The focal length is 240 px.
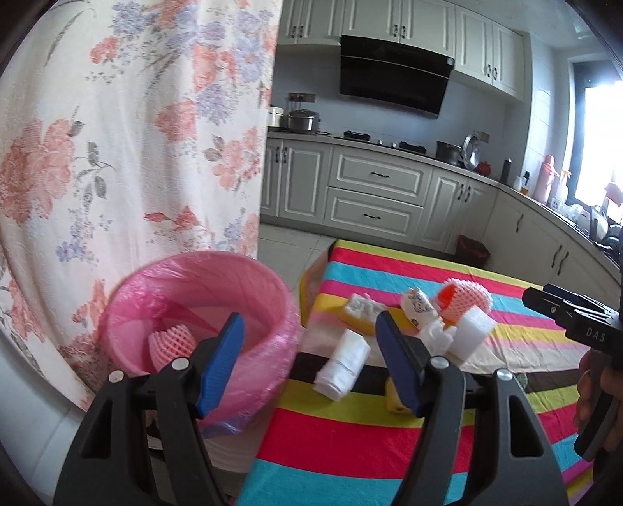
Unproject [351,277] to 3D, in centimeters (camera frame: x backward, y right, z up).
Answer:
(-46.4, 8.2, -4.2)

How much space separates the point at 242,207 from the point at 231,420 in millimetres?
476

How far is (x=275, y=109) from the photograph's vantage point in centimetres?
171.9

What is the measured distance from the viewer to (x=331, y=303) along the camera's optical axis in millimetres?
393

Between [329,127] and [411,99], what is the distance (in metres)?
0.801

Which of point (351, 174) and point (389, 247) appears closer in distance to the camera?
point (351, 174)

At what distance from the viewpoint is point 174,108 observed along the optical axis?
24.7cm

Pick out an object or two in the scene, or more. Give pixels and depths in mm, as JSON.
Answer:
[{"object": "striped tablecloth", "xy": [389, 424], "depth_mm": 216}, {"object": "rolled white wrapper", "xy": [419, 306], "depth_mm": 329}]

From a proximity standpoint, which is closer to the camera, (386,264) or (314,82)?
(386,264)

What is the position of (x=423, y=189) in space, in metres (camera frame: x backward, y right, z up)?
(-1.574, 0.833, 0.489)

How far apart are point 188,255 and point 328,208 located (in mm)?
1577

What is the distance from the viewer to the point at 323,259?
2.227ft

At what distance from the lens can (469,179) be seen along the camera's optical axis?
142.5cm

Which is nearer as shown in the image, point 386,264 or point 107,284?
point 107,284

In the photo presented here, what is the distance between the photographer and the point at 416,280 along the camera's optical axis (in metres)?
0.472

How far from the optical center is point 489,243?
146.3 cm

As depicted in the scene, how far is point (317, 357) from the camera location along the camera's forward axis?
0.299m

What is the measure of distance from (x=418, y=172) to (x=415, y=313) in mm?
1512
